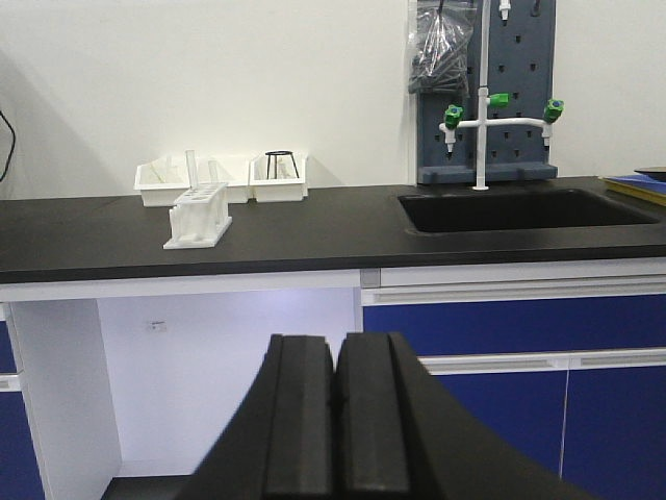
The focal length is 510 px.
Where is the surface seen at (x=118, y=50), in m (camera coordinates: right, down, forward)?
(-0.640, -0.545, 1.545)

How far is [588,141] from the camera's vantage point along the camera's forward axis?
1629 millimetres

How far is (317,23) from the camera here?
1530 mm

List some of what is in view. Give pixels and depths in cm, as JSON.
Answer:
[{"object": "test tube", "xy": [191, 170], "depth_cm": 111.3}]

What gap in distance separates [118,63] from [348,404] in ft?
5.543

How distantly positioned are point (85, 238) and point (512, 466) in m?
1.210

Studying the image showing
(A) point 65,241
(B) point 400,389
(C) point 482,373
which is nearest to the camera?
(B) point 400,389

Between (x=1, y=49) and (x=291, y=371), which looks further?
(x=1, y=49)

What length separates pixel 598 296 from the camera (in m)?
0.960

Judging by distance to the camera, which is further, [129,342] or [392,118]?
[392,118]

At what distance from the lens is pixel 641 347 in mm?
986

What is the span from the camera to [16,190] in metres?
1.650

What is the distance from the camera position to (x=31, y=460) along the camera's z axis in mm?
1057

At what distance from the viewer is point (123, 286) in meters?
0.941

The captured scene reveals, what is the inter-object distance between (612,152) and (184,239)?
4.434 ft

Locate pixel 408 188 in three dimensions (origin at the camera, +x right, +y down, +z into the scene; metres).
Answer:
(0.229, -0.138, 1.567)

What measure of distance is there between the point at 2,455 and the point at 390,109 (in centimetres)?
130.9

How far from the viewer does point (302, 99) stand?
1588 mm
